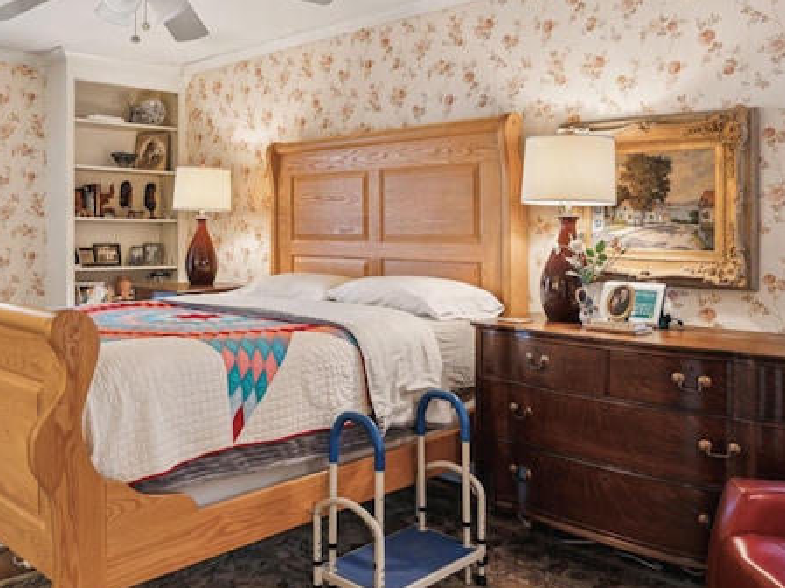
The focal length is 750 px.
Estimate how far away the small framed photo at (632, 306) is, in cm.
287.9
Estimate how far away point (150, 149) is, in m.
5.508
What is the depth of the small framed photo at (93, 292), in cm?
514.1
